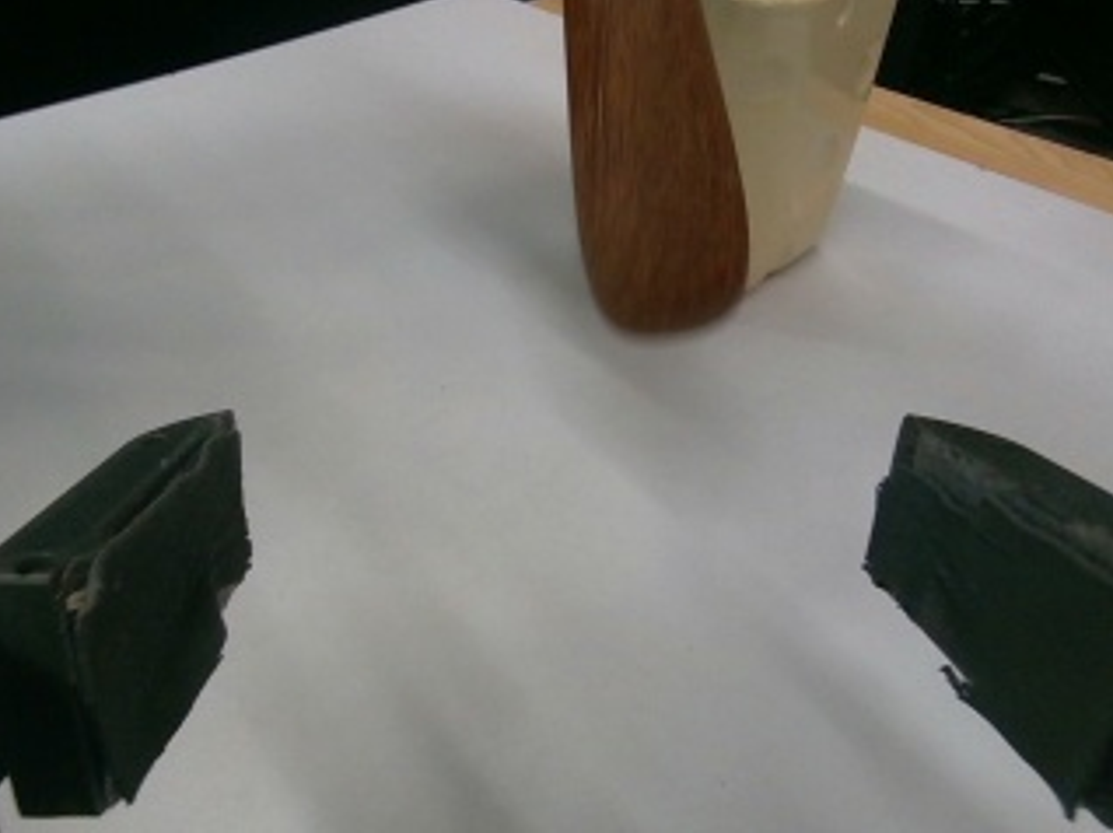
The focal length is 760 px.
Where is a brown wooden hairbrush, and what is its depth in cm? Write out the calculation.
Pixel: (659, 197)
Opposite edges: (575, 167), (732, 150)
Size in pixels = √((732 - 575)² + (167 - 150)²) = 158 px
Physical size ≈ 5.0 cm
Distance from the camera = focal length · physical size / size in pixels = 760 · 5.0 / 158 = 24.1 cm
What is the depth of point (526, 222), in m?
0.340
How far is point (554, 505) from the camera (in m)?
0.225
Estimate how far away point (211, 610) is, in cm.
8.3
